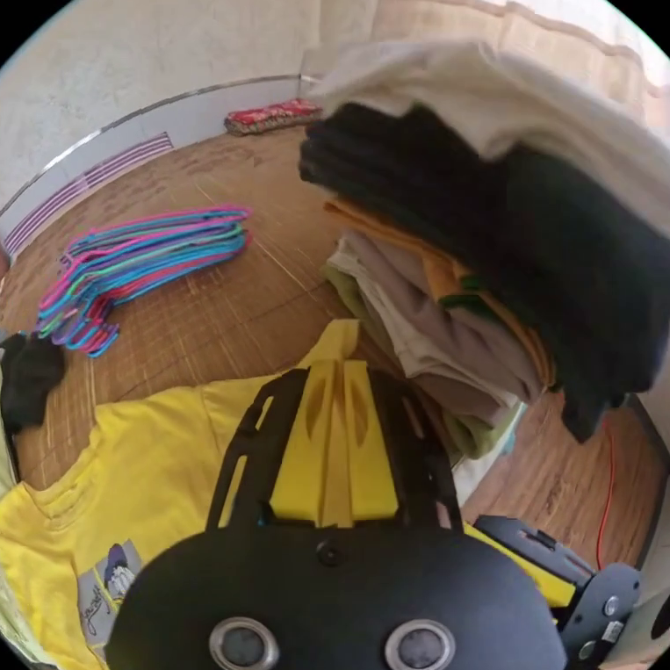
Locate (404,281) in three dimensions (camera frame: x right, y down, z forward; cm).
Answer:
(7.9, -6.2, 27.5)

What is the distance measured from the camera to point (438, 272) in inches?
7.47

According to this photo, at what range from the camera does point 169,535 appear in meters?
0.179

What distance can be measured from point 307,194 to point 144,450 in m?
0.717

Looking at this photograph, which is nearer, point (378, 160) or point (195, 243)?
point (378, 160)

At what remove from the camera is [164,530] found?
0.181 metres

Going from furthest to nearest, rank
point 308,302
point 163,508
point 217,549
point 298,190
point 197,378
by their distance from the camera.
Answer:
point 298,190 > point 308,302 > point 197,378 > point 163,508 > point 217,549

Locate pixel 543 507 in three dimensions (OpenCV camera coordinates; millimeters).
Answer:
(886, 705, 642)

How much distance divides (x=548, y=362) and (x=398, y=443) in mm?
164

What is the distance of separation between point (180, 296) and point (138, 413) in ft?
0.760

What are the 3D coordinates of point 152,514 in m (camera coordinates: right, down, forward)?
(-0.215, 0.199, 0.190)

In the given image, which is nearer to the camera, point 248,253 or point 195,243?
point 195,243

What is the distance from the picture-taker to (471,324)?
0.659 ft

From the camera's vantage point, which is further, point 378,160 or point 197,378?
point 197,378

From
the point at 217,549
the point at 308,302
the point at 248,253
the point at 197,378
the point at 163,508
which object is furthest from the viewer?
the point at 248,253

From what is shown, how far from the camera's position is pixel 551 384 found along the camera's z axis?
0.152 m

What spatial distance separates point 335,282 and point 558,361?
1.059 feet

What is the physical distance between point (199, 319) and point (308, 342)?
192 mm

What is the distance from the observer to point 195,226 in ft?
1.110

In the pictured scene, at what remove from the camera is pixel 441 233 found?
15.8 cm

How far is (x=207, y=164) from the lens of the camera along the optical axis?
96.2 cm

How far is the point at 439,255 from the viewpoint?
0.186 m

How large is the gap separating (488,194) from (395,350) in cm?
21.2
